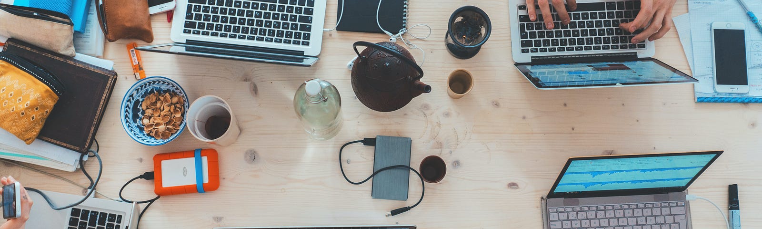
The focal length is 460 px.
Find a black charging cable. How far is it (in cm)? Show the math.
Pixel: (373, 144)
Edges: (341, 146), (420, 203)
Span in the image = √((420 − 341)² + (203 − 146)²) = 97 px
Actual span ≈ 19.3 cm
Distance from the camera = focal length × actual span / span in the image = 460 × 19.3 / 97 = 91.5 cm
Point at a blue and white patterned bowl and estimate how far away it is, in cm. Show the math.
Pixel: (137, 113)
Edges: (132, 137), (165, 77)
Span in the image = √((165 − 132)² + (137 − 77)²) = 68 px
Actual span ≈ 12.9 cm
Distance from the camera = focal length × actual span / span in the image = 460 × 12.9 / 68 = 87.3 cm
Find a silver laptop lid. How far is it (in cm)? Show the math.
Pixel: (600, 73)
Edges: (516, 67), (698, 81)
Span in the image = √((698 − 516)² + (81 − 67)²) = 183 px
Actual span ≈ 34.7 cm
Distance from the camera = focal length × actual span / span in the image = 460 × 34.7 / 183 = 87.2 cm
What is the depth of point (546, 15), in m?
0.894
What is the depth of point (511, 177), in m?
0.929
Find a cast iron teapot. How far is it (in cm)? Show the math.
Pixel: (386, 76)
Edges: (352, 46), (416, 96)
Span in the image = √((416 − 352)² + (96 − 46)²) = 81 px
Actual span ≈ 13.2 cm
Distance from the camera = focal length × actual span / span in the image = 460 × 13.2 / 81 = 75.0 cm
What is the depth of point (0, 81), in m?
0.829
